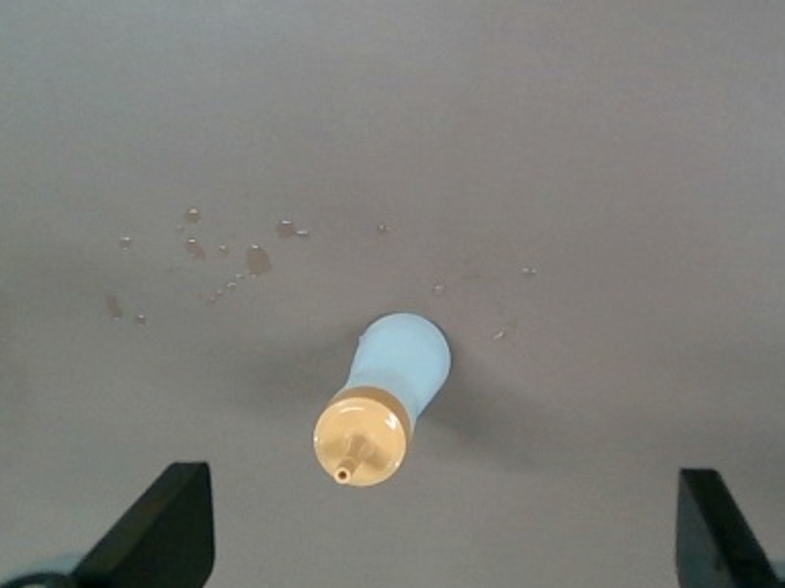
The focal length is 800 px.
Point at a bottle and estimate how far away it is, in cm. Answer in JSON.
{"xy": [400, 365], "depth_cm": 51.8}
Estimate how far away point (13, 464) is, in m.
0.63
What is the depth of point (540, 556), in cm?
61.9
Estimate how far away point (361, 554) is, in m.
0.63
